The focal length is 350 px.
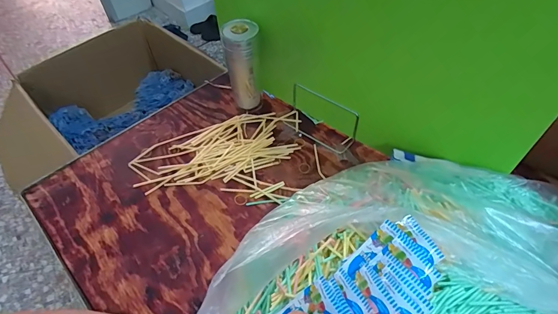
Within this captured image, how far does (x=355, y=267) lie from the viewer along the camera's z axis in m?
0.440

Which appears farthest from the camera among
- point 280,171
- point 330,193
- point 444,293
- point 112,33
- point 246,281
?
point 112,33

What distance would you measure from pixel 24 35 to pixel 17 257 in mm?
1736

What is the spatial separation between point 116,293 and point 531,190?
2.074 ft

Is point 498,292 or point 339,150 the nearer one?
point 498,292

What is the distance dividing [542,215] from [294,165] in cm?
39.2

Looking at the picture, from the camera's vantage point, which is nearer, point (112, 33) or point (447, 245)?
point (447, 245)

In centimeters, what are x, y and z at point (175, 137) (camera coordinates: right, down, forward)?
(-21.5, -4.2, 73.0)

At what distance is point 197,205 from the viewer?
2.065ft

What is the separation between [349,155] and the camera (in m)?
0.693

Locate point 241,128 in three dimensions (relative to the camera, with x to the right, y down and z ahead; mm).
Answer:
(-79, -60, 728)

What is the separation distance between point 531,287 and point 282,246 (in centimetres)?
28.9

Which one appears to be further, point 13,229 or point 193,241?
point 13,229

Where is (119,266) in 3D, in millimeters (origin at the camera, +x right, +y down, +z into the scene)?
(-253, 174, 569)

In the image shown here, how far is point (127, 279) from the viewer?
0.555 metres

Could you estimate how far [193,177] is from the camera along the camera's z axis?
25.98 inches

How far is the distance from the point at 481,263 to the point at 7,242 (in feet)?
5.081

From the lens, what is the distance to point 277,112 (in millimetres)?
753

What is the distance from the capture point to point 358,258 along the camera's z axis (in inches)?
17.53

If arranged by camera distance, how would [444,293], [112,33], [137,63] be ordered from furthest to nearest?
[137,63] > [112,33] > [444,293]

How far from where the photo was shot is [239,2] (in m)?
0.803

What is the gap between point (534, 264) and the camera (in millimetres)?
410

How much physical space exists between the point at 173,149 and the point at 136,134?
106 millimetres
